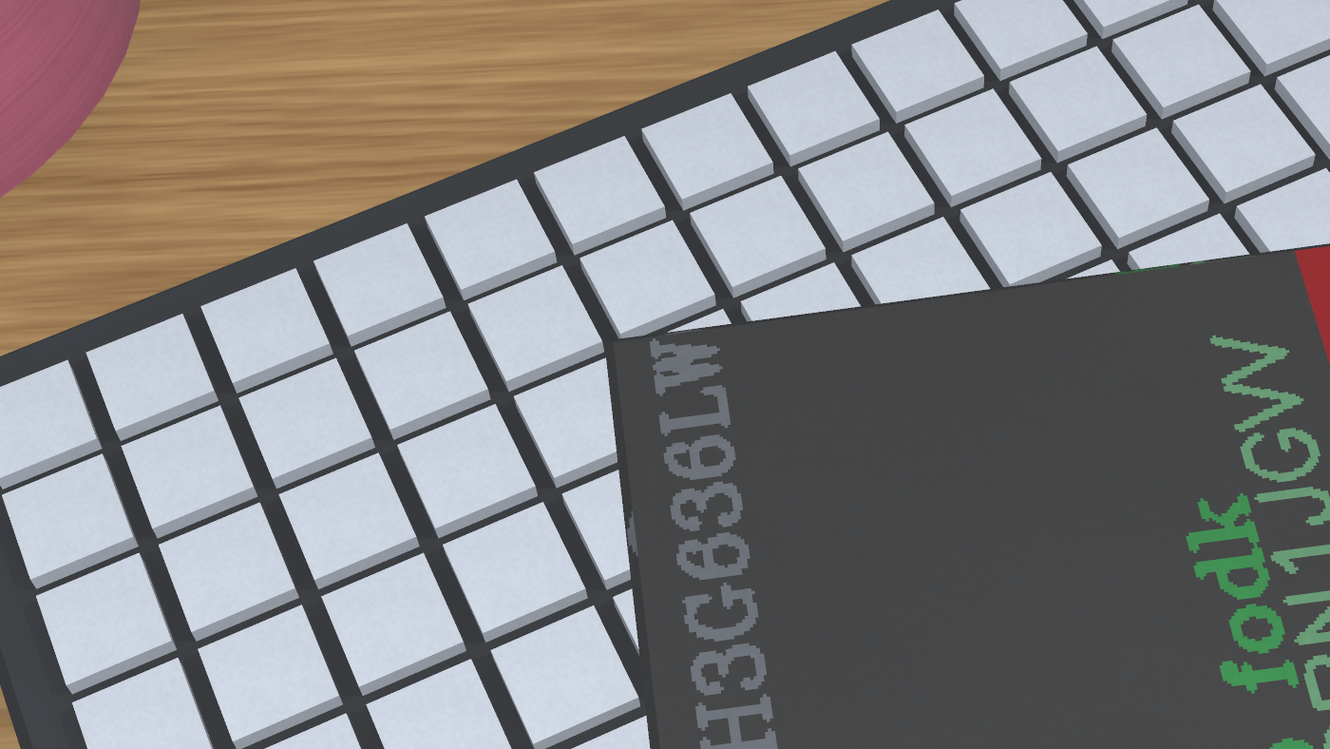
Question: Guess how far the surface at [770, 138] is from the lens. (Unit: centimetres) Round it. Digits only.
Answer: 39

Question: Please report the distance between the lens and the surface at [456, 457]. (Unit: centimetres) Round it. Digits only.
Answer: 36

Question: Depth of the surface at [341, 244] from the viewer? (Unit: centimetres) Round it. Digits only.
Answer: 38

